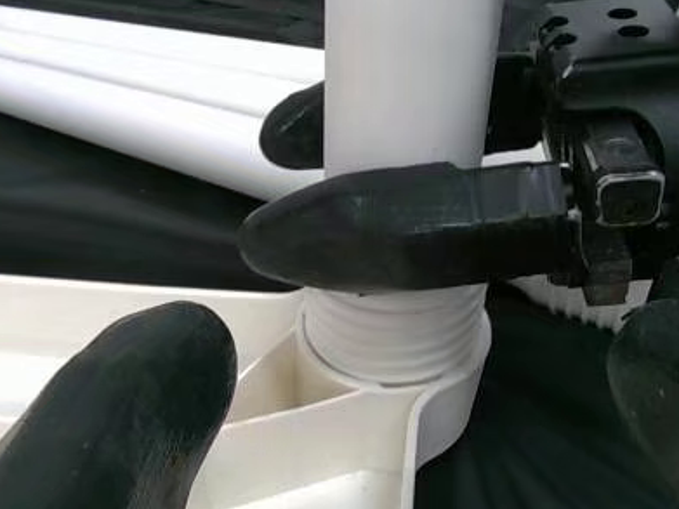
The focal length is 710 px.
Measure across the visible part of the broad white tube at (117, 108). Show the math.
Physical size ~ 3.0 cm
Edges: (105, 146), (124, 87)
Size in the image = sqrt((124 - 105)**2 + (146 - 87)**2) = 62 px
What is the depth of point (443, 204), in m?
0.141
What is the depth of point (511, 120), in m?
0.171
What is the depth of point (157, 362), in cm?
8.0
